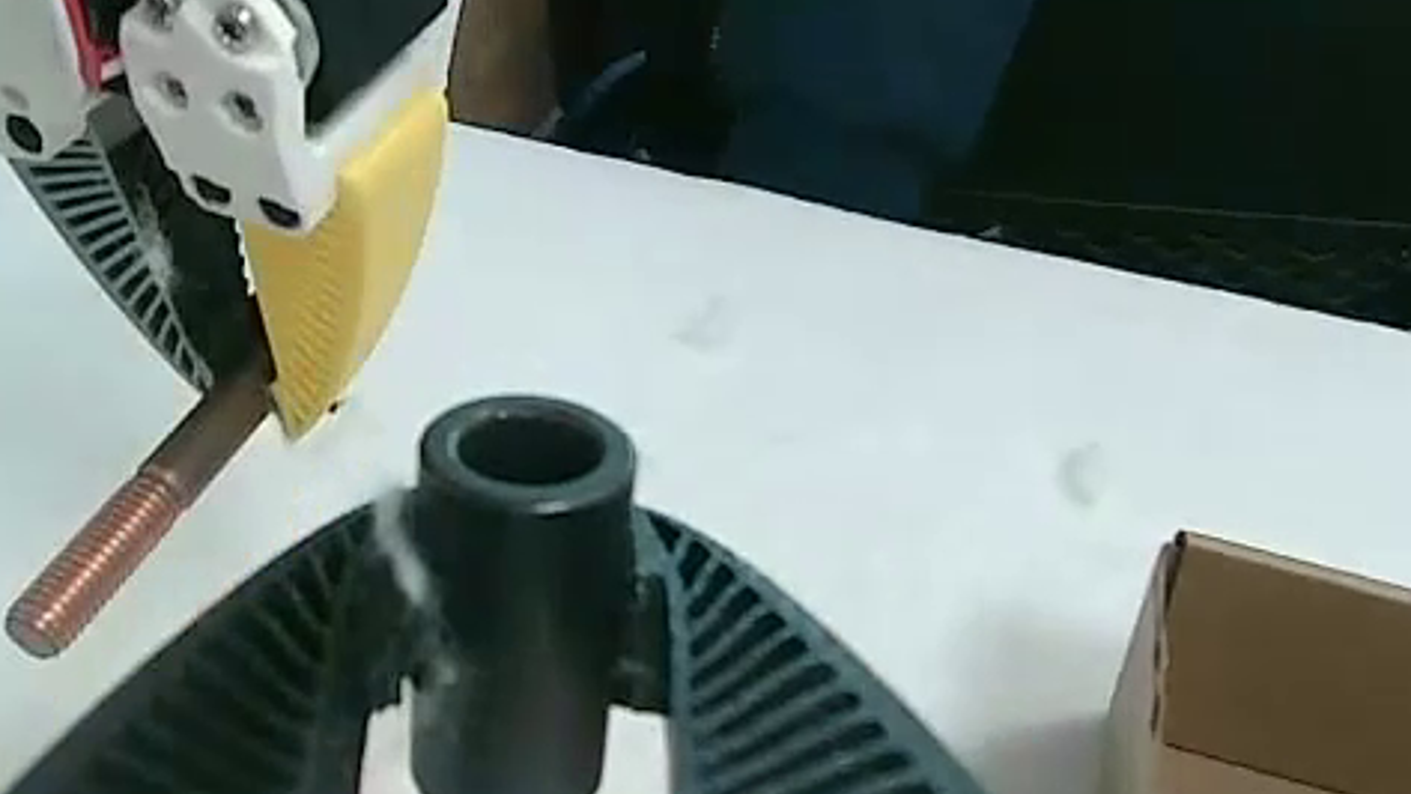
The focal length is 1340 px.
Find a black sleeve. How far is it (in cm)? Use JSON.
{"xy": [520, 628], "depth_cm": 11.9}
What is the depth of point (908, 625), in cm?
30.4
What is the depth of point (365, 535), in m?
0.12
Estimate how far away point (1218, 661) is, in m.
0.27
